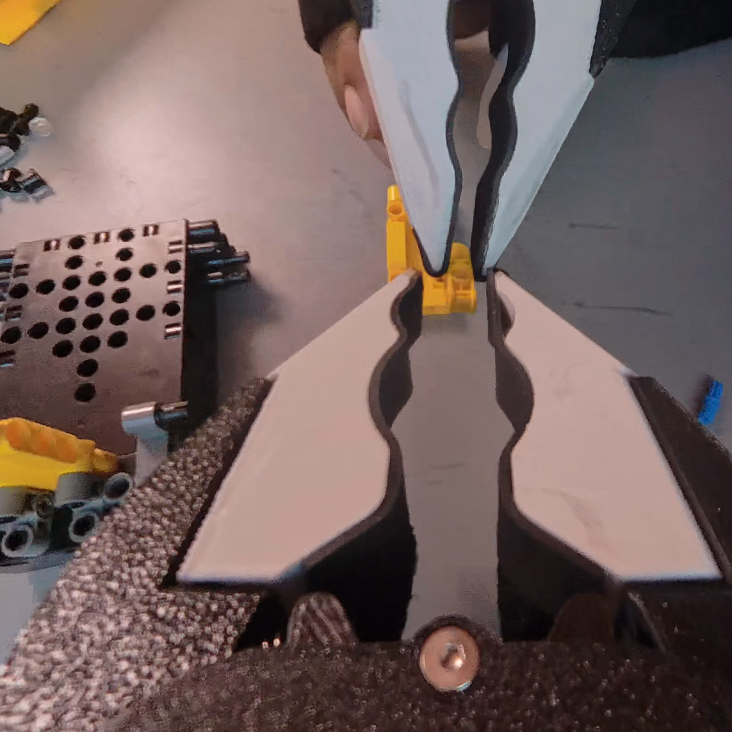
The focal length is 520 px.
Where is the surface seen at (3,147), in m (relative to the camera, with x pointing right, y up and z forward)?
(-0.145, 0.094, 0.246)

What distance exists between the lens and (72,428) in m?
0.172

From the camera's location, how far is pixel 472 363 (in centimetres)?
18.4

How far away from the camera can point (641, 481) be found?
71 mm

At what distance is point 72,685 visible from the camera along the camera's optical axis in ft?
0.207

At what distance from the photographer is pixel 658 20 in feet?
0.690

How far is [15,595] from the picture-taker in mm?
183

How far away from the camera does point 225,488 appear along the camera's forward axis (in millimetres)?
81

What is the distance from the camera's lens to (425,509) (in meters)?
0.170

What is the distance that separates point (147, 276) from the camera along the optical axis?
0.193 meters
